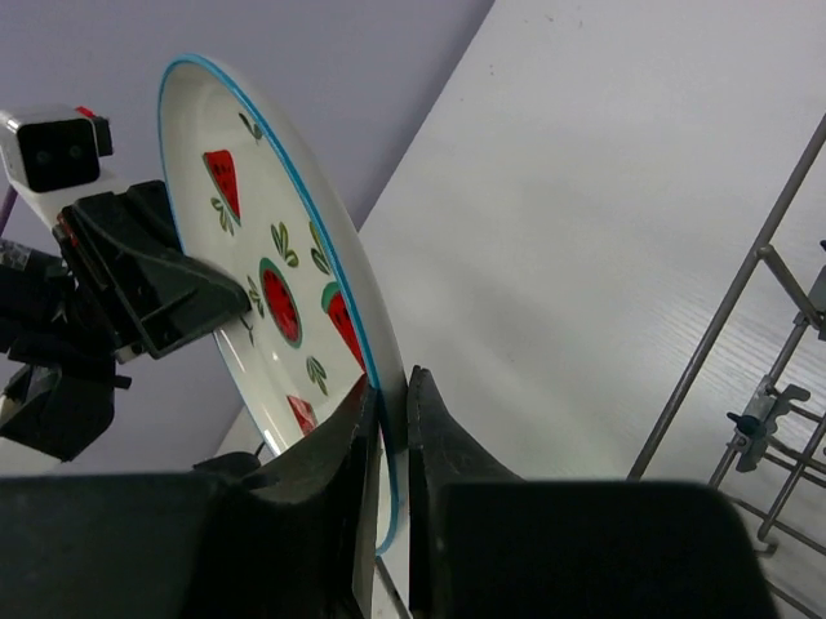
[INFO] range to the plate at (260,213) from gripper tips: 4.1 inches
